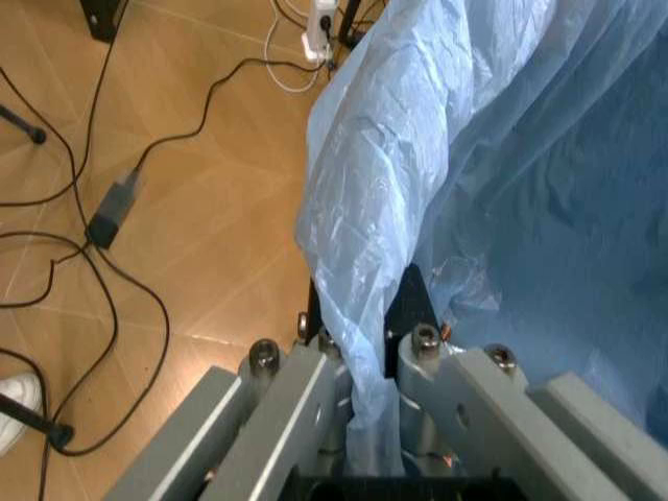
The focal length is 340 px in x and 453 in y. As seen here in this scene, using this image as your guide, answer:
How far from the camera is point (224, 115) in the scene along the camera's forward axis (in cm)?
104.3

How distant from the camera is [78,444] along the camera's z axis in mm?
701

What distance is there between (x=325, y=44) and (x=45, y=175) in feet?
2.825

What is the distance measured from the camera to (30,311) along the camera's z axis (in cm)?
75.6

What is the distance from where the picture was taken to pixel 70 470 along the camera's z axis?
68.4cm

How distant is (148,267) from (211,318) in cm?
18.5

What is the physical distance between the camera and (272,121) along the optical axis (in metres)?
1.078

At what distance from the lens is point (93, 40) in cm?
102.5

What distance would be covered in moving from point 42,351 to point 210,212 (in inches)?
17.01

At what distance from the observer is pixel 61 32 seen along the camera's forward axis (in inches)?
39.69

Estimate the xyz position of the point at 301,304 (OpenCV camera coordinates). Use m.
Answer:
(-0.085, 0.098, 0.908)

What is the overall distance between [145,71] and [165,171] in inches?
11.22

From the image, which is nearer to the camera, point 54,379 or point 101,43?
point 54,379

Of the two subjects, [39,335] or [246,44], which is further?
[246,44]

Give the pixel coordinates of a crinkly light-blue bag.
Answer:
[501,157]

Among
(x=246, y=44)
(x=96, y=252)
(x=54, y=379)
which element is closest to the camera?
(x=54, y=379)

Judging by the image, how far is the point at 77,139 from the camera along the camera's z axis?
2.988 feet

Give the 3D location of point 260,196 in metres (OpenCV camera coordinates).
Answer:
(-0.209, -0.126, 0.982)
